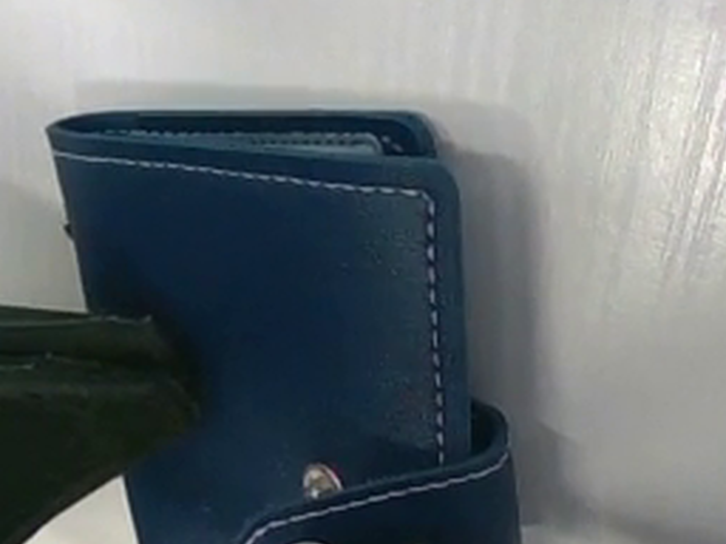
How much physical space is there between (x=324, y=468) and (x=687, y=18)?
81 mm

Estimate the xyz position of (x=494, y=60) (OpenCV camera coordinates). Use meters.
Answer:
(0.017, -0.026, 0.145)

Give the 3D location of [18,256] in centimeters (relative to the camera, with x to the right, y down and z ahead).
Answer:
(-6.7, -0.2, 22.1)

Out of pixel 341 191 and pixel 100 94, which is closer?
pixel 341 191

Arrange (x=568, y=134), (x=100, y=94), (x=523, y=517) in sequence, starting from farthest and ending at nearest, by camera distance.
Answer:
(x=100, y=94) → (x=523, y=517) → (x=568, y=134)

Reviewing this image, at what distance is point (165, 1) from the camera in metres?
0.18

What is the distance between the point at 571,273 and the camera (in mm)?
147

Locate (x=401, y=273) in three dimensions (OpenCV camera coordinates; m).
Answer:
(0.005, 0.001, 0.144)

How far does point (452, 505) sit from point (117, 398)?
0.05 m

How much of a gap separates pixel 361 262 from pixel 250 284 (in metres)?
0.02

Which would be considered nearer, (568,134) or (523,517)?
(568,134)

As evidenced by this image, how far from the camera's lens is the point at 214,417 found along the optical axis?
0.588 feet

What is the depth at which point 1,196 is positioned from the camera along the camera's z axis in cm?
21.8

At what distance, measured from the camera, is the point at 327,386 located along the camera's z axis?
16.1 cm

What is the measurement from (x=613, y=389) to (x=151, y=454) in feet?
0.28

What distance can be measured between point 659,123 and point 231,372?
75mm

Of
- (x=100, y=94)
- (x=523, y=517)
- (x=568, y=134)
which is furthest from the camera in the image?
(x=100, y=94)

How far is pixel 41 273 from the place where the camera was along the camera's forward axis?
0.718ft

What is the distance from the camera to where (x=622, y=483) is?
0.15m

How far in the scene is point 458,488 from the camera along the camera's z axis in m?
0.15

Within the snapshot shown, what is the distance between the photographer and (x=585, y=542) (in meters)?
0.16

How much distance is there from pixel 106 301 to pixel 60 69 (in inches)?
1.59
